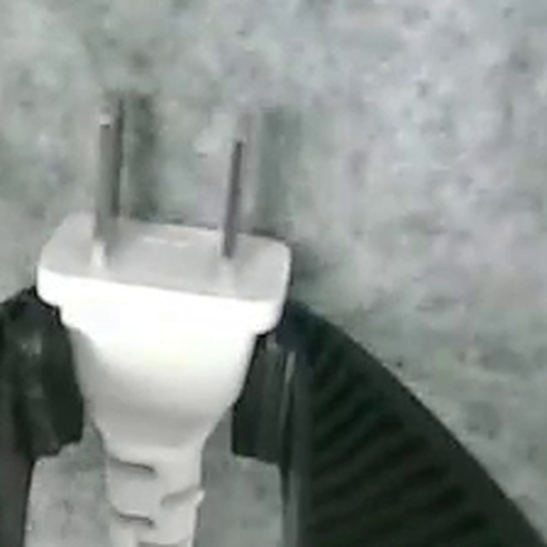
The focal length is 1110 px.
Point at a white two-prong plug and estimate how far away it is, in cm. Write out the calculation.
Pixel: (167, 306)
Endpoints: (38, 285), (248, 365)
Span in pixels = sqrt((248 - 38)^2 + (365 - 285)^2) = 225 px
True span: about 2.4 cm
Distance from the camera = focal length * true span / span in pixels = 1110 * 2.4 / 225 = 11.8 cm
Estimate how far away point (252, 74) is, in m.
0.128
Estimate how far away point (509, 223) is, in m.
0.137
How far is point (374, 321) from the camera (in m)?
0.142
